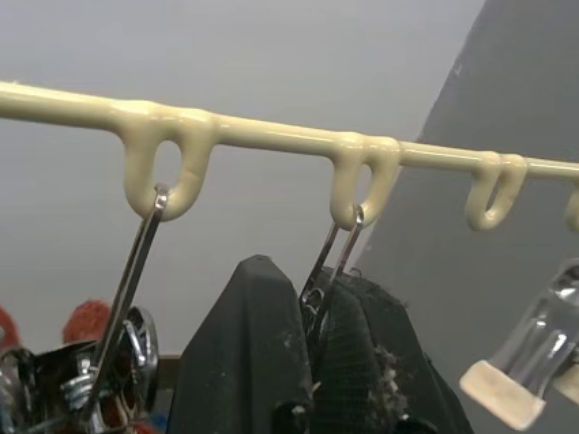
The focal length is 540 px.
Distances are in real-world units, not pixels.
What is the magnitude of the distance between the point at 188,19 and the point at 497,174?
0.544 metres

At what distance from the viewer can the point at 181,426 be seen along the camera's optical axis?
0.063 meters

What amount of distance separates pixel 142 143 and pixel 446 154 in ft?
0.260

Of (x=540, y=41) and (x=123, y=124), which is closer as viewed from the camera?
(x=123, y=124)

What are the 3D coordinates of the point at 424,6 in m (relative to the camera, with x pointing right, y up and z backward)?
(0.180, 0.283, -0.746)

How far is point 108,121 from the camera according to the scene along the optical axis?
8.3 cm

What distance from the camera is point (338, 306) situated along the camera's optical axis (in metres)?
0.087

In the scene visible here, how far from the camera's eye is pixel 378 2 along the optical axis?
70.7 centimetres

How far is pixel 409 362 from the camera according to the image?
70 millimetres

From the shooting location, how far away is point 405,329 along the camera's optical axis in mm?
76

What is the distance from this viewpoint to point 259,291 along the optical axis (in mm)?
82

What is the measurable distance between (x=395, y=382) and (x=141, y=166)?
0.051 meters

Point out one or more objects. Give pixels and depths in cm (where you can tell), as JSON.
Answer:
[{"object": "small metal clip", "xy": [314, 304], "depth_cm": 9.7}, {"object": "hanger", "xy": [228, 131]}]

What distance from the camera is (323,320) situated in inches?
3.50

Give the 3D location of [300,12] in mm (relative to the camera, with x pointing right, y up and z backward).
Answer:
(12, 248, -667)

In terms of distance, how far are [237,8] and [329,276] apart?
0.590m

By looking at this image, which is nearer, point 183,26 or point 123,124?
point 123,124

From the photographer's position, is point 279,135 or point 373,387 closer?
point 373,387
